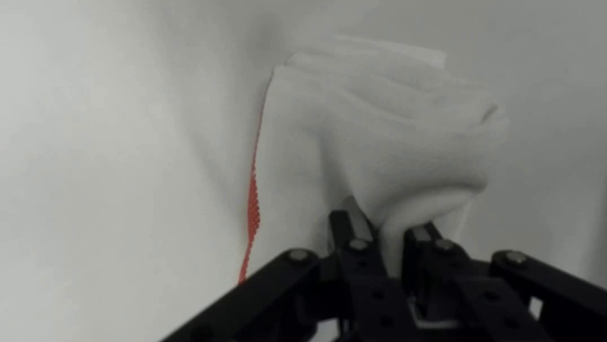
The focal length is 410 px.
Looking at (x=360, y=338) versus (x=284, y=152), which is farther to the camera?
(x=284, y=152)

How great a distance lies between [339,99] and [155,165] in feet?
0.345

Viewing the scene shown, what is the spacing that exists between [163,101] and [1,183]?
11.0 centimetres

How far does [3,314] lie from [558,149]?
30.8 cm

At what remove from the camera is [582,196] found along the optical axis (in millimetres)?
184

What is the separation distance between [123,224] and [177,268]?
0.037 metres

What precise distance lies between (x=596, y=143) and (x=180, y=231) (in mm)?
196

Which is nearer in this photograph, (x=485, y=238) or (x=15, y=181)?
(x=485, y=238)

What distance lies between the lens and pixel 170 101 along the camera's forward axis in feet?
0.670

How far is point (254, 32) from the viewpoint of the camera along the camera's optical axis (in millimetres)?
193

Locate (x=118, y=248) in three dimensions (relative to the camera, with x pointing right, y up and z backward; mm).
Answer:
(-100, -41, -220)

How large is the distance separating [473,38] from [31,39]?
0.707ft

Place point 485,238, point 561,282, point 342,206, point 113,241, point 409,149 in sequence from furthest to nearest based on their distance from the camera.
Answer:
1. point 113,241
2. point 485,238
3. point 342,206
4. point 409,149
5. point 561,282

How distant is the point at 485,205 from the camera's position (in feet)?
0.628

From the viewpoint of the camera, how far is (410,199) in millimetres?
145

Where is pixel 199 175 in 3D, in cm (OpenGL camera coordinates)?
(-5.2, -0.2, -20.6)

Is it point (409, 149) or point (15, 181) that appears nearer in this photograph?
point (409, 149)

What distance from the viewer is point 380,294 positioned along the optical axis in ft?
0.320

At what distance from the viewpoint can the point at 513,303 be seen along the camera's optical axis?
9.6cm

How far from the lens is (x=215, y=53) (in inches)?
7.76

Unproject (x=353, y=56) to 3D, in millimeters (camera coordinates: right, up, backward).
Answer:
(20, 47, -172)

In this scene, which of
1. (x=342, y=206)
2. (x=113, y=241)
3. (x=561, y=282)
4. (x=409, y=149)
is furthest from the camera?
(x=113, y=241)

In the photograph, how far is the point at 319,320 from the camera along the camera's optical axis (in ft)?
0.398
